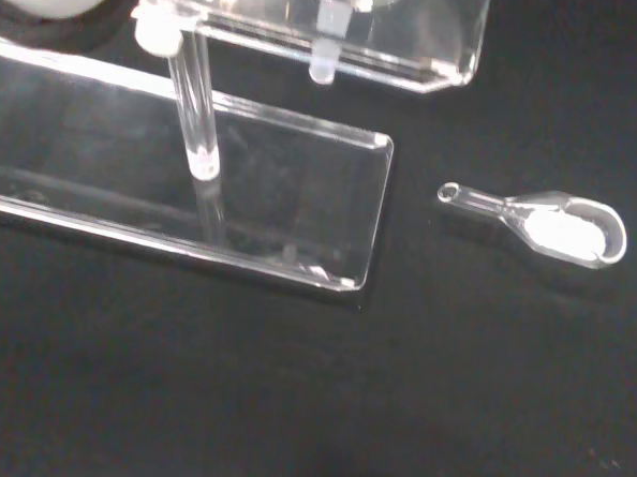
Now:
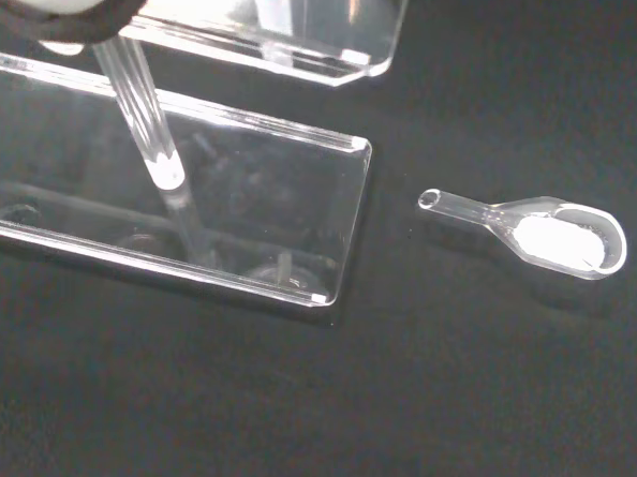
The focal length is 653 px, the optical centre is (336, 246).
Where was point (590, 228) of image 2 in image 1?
[593, 221]
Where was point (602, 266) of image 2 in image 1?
[604, 255]
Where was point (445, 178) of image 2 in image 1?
[459, 171]
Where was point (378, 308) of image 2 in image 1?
[401, 293]
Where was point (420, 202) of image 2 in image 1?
[440, 195]
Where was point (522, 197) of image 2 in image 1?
[531, 192]
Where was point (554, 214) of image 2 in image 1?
[565, 208]
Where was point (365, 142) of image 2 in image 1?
[387, 138]
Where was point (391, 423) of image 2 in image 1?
[417, 399]
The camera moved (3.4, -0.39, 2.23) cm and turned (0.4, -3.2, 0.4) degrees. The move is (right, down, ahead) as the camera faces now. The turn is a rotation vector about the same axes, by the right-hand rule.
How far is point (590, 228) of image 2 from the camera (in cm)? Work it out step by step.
Same point in image 1: (593, 221)
Lens distortion: small
Without the rotation = (593, 221) rotated by (-0.4, 3.2, -0.4) degrees = (636, 223)
Disparity in x = 636 - 590 = 46 px
Pixels from centre = 636 - 336 = 300 px
Depth = (focal length · move right - pixels from centre · move ahead) / disparity = (653 · 3.4 - 300 · 2.23) / 46 = (2220.2 - 669) / 46 = 1551.2 / 46 = 33.7 cm
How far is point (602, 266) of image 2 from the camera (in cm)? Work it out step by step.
Same point in image 1: (604, 255)
Lens distortion: small
Without the rotation = (604, 255) rotated by (-0.4, 3.2, -0.4) degrees = (648, 258)
Disparity in x = 648 - 602 = 46 px
Pixels from centre = 648 - 336 = 312 px
Depth = (focal length · move right - pixels from centre · move ahead) / disparity = (653 · 3.4 - 312 · 2.23) / 46 = (2220.2 - 695.76) / 46 = 1524.44 / 46 = 33.1 cm
